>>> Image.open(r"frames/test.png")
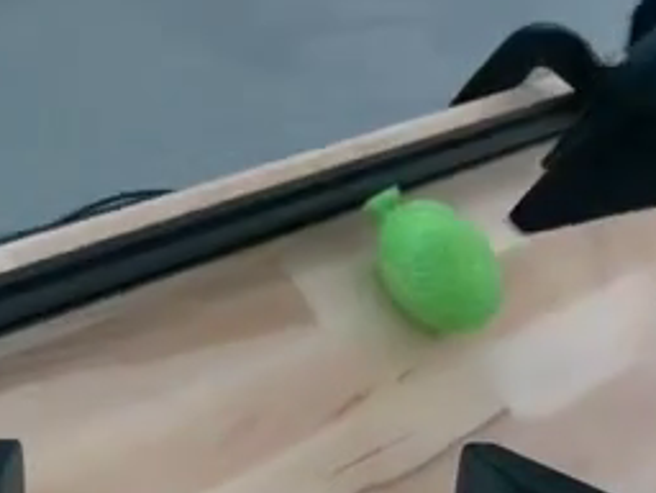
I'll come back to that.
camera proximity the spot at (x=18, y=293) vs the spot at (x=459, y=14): the spot at (x=18, y=293)
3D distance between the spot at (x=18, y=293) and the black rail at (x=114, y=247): 5 cm
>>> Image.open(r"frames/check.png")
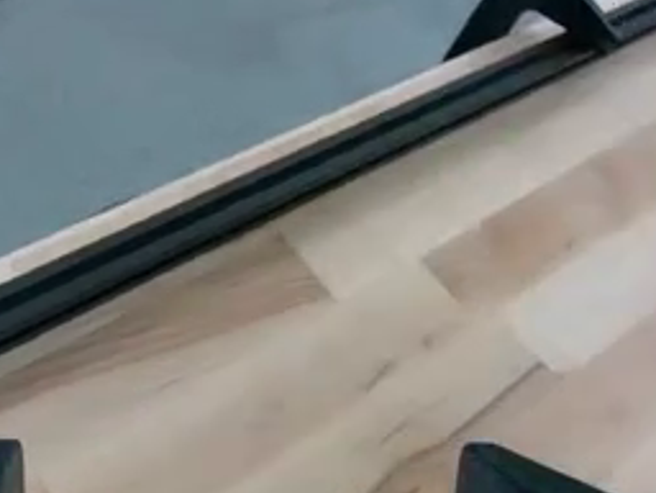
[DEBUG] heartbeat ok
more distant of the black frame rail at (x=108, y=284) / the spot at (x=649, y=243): the spot at (x=649, y=243)
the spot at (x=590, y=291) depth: 45 cm
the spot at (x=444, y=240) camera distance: 44 cm
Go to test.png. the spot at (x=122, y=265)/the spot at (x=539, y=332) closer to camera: the spot at (x=122, y=265)
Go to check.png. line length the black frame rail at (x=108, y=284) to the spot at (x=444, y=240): 18 cm
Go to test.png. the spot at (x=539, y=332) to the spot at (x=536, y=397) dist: 4 cm
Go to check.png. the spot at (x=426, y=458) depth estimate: 36 cm
